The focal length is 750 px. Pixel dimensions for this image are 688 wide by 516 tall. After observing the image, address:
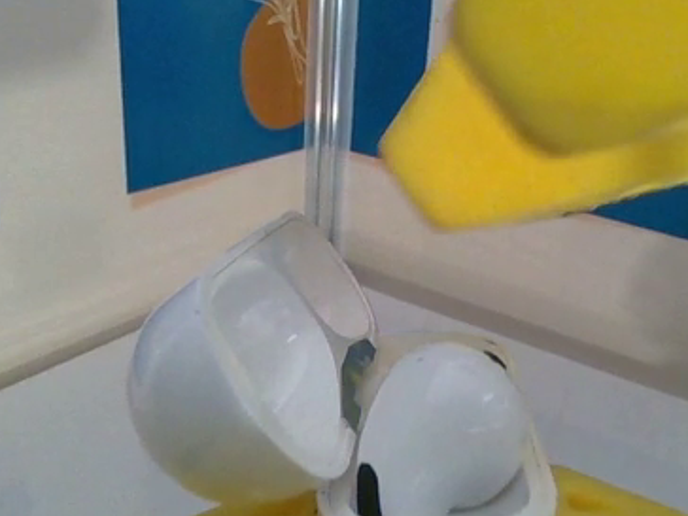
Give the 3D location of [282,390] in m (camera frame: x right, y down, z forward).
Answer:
(-0.005, 0.011, 0.064)

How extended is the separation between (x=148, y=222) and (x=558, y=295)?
0.43m

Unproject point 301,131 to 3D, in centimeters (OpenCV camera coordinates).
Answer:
(-5.0, -15.3, 90.0)

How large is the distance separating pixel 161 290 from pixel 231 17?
0.947 feet

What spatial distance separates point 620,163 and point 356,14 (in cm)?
81.6

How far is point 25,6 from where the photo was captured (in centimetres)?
59.7

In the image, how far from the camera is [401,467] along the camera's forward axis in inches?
2.53

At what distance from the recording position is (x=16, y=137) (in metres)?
0.62

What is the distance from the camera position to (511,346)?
739 mm

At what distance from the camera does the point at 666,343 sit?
0.73 metres

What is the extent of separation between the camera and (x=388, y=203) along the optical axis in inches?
35.50

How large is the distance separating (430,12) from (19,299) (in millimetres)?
494

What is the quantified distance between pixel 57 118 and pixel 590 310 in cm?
54.5

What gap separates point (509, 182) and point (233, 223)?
30.40 inches

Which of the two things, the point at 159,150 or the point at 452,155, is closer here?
the point at 452,155

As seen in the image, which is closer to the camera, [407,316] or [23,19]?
[23,19]

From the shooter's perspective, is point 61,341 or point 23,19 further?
point 61,341

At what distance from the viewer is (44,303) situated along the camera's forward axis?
2.257ft

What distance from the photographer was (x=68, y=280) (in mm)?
703

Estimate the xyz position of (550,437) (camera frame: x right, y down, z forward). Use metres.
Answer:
(0.171, 0.148, 0.603)

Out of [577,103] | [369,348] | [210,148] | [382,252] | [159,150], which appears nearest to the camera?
[577,103]

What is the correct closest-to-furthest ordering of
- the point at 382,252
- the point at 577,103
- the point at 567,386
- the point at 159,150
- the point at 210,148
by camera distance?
the point at 577,103 → the point at 567,386 → the point at 159,150 → the point at 210,148 → the point at 382,252

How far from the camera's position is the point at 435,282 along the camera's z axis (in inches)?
35.11
